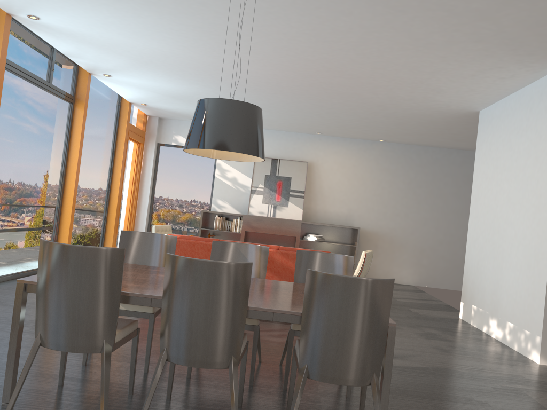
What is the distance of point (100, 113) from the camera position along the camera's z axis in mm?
8566

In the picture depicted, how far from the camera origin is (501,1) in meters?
3.83

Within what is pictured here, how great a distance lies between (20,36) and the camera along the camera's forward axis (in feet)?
19.4

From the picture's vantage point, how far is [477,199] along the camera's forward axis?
6.95 meters

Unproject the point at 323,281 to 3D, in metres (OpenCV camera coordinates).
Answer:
(0.26, 0.42, 2.46)

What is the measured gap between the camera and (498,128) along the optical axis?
255 inches

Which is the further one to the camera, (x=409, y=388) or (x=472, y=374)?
(x=472, y=374)

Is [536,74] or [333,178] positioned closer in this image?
[536,74]

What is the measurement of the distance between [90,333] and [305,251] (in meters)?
1.91

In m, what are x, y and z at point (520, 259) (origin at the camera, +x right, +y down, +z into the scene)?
(2.87, 0.69, 5.51)

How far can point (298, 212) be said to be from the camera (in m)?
10.4

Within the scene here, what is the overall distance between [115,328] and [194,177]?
27.7 ft

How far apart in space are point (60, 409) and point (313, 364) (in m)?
1.48

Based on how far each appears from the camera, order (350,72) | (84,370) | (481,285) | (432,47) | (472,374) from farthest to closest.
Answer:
(481,285) → (350,72) → (432,47) → (472,374) → (84,370)

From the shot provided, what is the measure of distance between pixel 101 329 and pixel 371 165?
8.88 m

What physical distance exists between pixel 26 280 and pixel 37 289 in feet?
0.50

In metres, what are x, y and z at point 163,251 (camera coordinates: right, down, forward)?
(-0.92, 0.42, 3.99)

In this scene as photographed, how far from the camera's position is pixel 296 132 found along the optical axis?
10.8m

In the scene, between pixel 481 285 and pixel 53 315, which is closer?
pixel 53 315

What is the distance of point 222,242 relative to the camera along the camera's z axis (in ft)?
13.0

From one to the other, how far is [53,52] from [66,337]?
5.42 metres

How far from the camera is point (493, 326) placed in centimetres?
600

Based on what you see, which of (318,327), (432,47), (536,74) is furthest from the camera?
(536,74)
